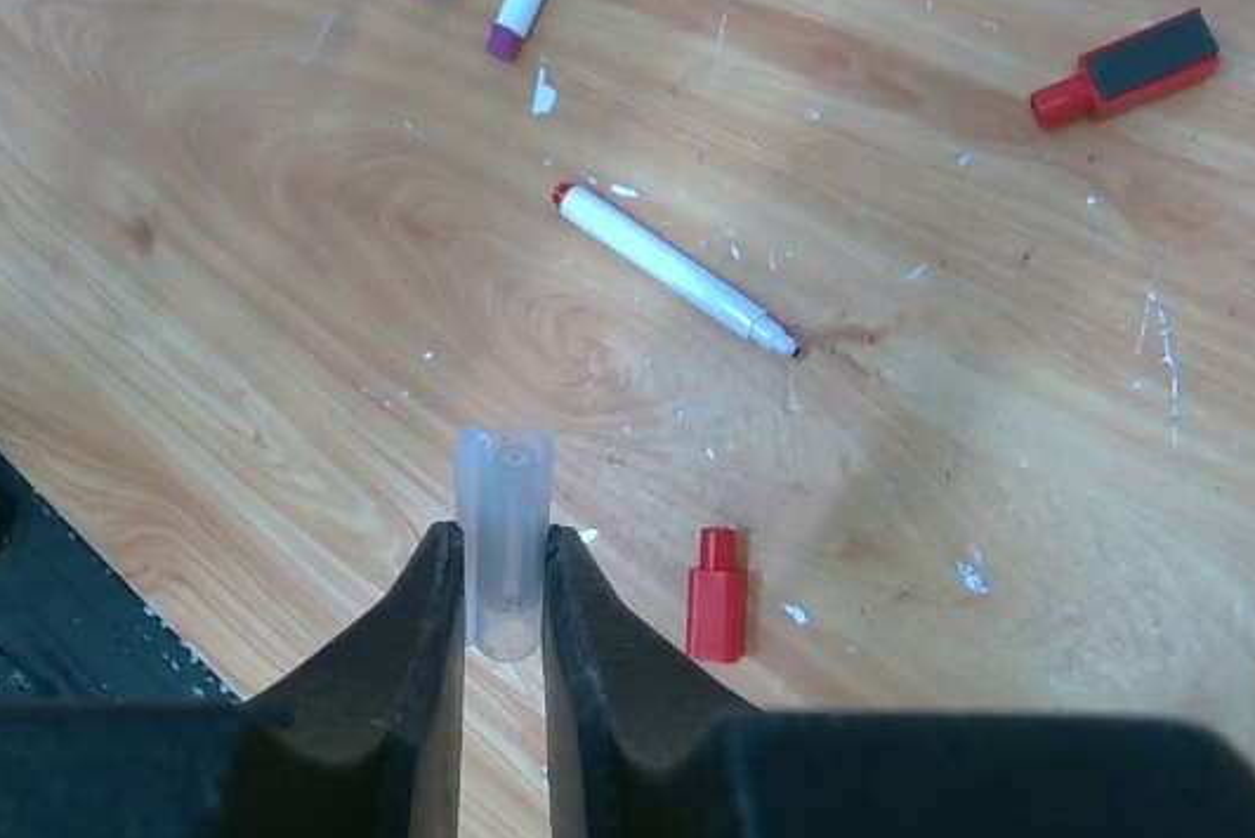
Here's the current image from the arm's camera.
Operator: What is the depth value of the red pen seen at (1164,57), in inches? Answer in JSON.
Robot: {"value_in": 7.6}
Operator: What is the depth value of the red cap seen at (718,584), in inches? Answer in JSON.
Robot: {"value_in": 9.2}
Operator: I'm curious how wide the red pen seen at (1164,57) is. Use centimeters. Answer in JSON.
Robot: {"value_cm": 1.4}
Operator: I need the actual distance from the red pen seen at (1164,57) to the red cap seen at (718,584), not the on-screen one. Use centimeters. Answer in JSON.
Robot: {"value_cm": 15.2}
